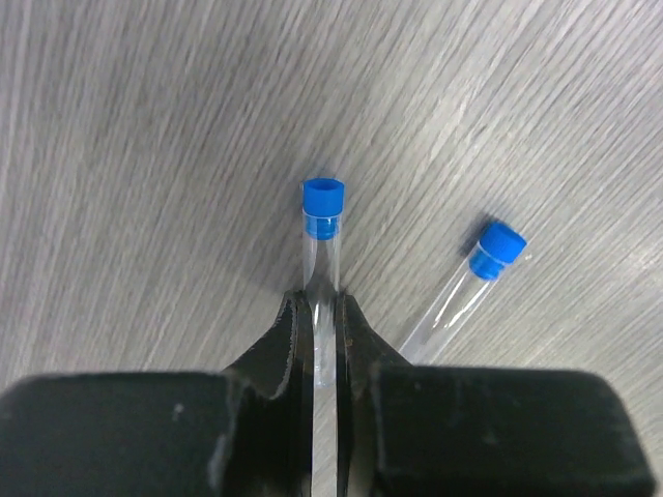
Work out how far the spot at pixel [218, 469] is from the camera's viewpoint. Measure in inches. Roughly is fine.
1
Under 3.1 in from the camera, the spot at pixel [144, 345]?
no
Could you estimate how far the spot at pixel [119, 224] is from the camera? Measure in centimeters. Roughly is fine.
14
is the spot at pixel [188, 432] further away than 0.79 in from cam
yes
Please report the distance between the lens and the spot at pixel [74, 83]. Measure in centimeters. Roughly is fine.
12
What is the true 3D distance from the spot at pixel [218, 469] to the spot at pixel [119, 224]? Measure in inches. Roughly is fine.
5
